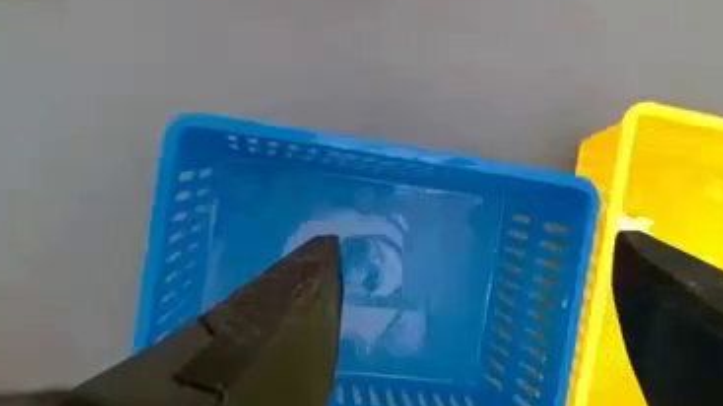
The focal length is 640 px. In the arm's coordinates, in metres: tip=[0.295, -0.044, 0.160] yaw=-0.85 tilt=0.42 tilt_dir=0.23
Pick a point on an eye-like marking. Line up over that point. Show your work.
Eye-like marking: pixel (365, 269)
Going straight down, the gripper lands at: (360, 209)
Gap right in the image: about 0.002 m
Gap up in the image: about -0.025 m
Image right, in the arm's axes = (cos(yaw), sin(yaw)) = (cos(-0.85), sin(-0.85)) = (0.660, -0.751)
Image up, in the arm's axes = (-sin(yaw), cos(yaw)) = (0.751, 0.660)
Move = gap right * image right + gap up * image up = 0.002 * (0.660, -0.751) + (-0.025) * (0.751, 0.660) = (-0.017, -0.018) m
New position = tip + move = (0.295, -0.044) + (-0.017, -0.018) = (0.278, -0.062) m
Length of the move = sqrt((-0.017)^2 + (-0.018)^2) = 0.025 m
Lined up to begin with (within 0.02 m)? 0.025 >= 0.02, so no
